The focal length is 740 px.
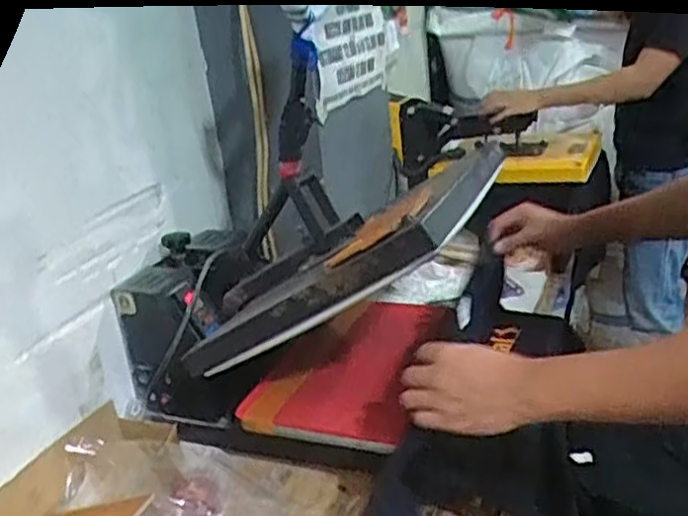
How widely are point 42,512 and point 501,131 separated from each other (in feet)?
4.010

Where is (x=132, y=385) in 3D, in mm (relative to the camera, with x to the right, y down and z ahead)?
(-310, 186, 1080)

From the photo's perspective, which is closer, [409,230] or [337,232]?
[409,230]

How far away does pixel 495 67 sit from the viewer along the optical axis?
1762 millimetres

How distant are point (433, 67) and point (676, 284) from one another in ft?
2.901

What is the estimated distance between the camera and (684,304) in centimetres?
206.3

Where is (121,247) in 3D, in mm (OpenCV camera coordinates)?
(-317, -15, 1048)

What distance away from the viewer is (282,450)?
1036 mm

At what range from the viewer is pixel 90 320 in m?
1.012

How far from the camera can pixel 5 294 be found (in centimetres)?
86.8

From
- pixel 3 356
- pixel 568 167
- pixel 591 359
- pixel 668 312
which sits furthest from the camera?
pixel 668 312

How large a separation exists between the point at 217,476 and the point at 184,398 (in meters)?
0.147

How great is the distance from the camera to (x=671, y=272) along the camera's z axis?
6.348ft

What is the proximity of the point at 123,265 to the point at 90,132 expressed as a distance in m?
0.195

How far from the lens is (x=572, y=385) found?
27.00 inches

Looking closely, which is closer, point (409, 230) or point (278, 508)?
point (409, 230)

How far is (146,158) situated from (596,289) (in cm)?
148.4

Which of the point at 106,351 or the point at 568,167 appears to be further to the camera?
the point at 568,167

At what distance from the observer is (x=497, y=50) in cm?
171.0

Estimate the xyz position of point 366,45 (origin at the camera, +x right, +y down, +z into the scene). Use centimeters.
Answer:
(3.6, -34.4, 119.4)

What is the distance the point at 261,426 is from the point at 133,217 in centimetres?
35.8

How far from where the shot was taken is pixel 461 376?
741 mm

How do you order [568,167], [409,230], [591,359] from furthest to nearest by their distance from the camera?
[568,167], [409,230], [591,359]
